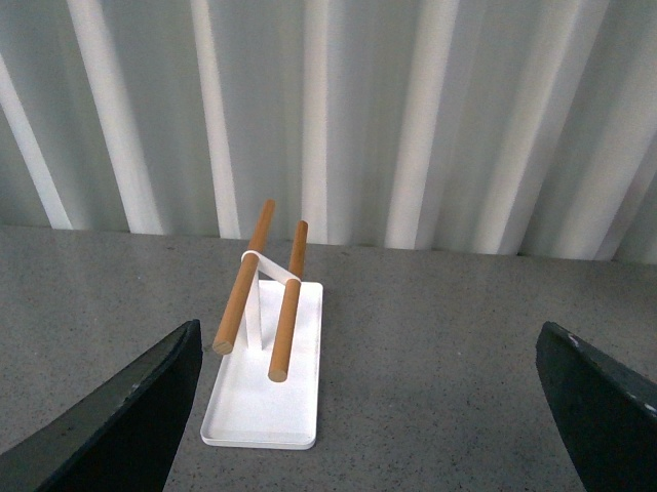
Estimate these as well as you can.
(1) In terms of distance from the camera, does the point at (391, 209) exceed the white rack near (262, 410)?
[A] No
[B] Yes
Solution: [B]
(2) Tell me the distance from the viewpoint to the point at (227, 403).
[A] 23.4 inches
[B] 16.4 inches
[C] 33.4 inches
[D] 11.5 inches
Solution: [B]
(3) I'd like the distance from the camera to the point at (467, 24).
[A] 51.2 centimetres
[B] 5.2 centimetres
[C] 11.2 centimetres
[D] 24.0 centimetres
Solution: [A]
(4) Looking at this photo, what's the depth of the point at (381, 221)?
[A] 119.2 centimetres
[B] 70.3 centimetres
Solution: [B]
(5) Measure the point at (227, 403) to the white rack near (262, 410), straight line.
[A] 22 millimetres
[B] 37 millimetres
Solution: [B]
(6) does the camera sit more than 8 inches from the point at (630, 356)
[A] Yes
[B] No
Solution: [A]
